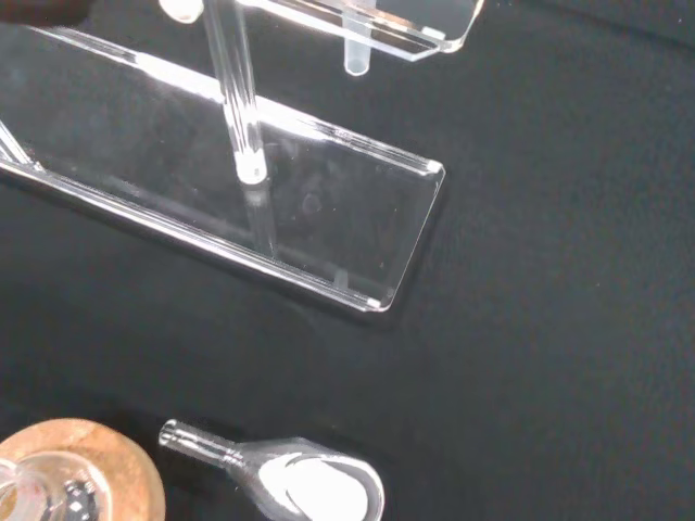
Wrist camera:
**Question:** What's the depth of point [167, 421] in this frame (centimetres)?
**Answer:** 31.5 centimetres

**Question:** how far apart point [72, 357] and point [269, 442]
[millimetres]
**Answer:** 108 millimetres

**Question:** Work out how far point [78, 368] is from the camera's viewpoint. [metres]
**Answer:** 0.324 metres

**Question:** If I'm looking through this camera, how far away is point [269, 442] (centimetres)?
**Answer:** 30.0 centimetres

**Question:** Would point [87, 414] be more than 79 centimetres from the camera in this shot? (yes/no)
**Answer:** no

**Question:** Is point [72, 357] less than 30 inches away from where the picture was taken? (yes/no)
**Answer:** yes

